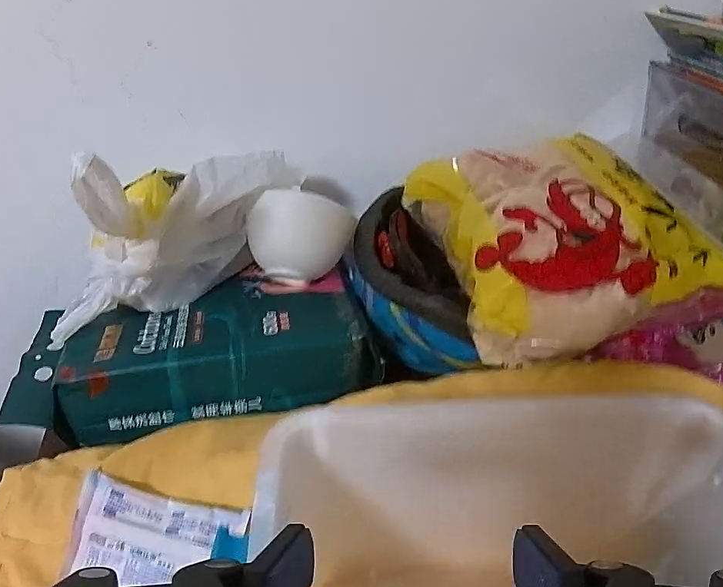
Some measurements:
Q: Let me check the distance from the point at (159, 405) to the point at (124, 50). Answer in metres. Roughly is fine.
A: Around 0.33 m.
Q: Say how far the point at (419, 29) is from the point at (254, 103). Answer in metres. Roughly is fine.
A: Around 0.17 m.
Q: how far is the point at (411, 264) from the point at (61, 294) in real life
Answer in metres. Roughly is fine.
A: Just about 0.39 m.
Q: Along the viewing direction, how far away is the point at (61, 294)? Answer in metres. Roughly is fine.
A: Around 0.59 m.
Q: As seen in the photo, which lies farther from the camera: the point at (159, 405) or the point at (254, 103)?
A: That's the point at (254, 103).
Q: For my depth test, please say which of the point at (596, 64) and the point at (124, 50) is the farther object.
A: the point at (596, 64)
